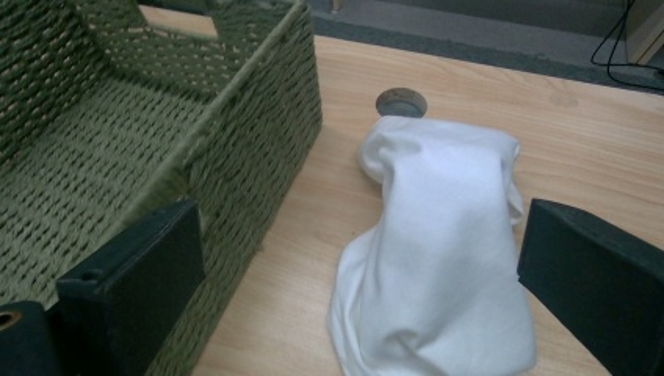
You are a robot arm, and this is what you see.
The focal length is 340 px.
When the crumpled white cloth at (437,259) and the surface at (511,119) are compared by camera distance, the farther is the surface at (511,119).
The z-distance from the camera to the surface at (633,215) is 0.257 m.
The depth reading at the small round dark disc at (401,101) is 0.338 m.
